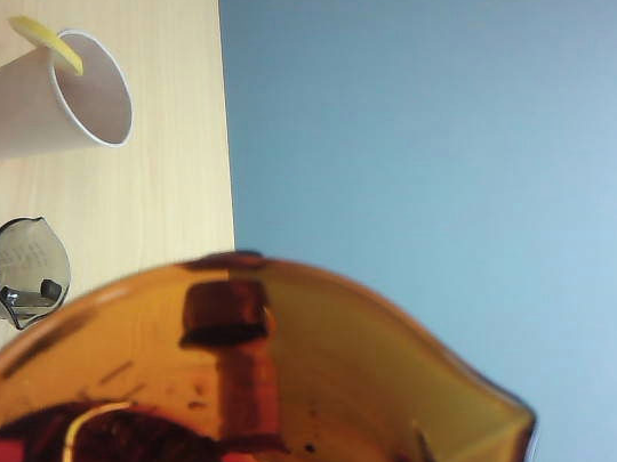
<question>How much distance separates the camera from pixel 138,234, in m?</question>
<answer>It's roughly 0.513 m from the lens.</answer>
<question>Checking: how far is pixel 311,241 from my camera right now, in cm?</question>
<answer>74.4 cm or so.</answer>
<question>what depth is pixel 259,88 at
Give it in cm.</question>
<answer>It's about 80.0 cm away.</answer>
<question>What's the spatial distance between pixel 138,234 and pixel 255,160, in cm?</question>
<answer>Approximately 30.2 cm.</answer>
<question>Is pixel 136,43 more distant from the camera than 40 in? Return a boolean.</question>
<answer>false</answer>
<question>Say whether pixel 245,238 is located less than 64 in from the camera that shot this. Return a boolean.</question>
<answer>true</answer>
